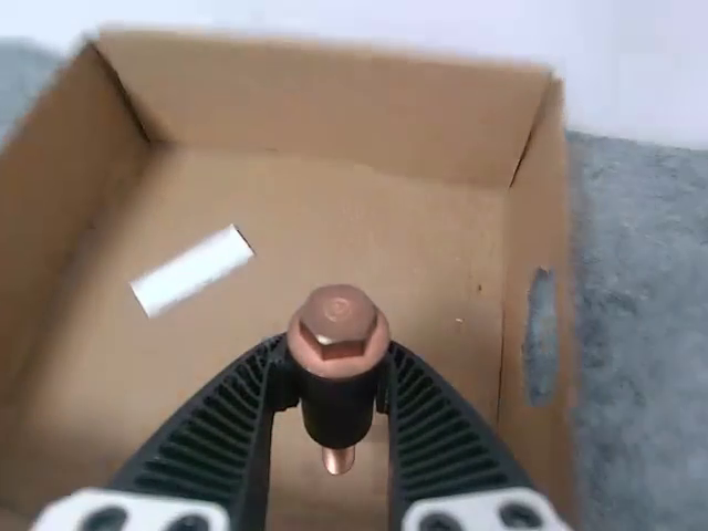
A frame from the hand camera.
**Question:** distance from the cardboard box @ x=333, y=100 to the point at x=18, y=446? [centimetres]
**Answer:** 18.1 cm

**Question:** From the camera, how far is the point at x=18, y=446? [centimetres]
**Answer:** 18.6 cm

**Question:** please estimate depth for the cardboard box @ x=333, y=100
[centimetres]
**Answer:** 21.0 cm

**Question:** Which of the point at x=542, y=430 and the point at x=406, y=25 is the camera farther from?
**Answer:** The point at x=406, y=25

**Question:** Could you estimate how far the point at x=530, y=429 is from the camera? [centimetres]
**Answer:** 15.3 cm

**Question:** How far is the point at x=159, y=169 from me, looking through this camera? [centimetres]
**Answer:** 25.5 cm

